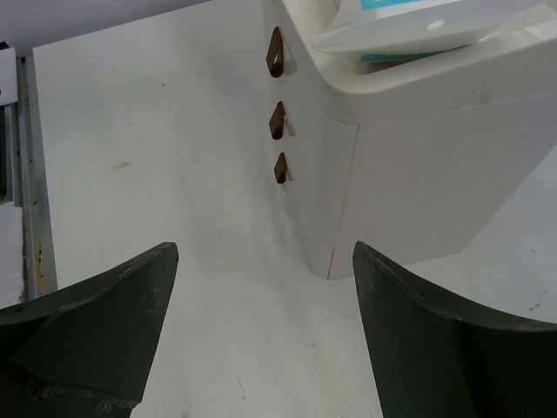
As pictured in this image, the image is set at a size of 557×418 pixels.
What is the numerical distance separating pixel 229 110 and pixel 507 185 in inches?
16.06

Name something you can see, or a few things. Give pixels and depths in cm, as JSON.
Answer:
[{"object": "box", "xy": [418, 148], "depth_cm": 22.1}]

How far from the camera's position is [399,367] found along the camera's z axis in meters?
0.09

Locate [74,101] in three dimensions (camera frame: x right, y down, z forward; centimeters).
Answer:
(-35.2, -19.4, 58.1)

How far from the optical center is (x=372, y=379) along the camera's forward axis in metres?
0.33

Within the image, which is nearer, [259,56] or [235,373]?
[235,373]

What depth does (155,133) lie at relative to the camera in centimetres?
52.9

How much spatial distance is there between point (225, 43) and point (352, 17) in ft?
1.87

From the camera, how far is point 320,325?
14.08 inches

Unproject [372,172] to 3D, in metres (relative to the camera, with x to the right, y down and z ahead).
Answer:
(0.064, -0.028, 0.233)

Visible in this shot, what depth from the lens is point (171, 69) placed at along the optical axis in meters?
0.62

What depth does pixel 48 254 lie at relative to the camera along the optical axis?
420mm

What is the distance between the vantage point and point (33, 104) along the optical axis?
0.59m

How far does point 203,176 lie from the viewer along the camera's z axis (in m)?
0.48

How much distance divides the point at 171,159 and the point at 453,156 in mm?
383

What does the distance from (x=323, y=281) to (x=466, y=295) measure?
15.6cm

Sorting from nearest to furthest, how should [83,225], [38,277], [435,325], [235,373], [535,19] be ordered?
[435,325] → [535,19] → [235,373] → [38,277] → [83,225]

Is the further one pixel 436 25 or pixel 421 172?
pixel 421 172
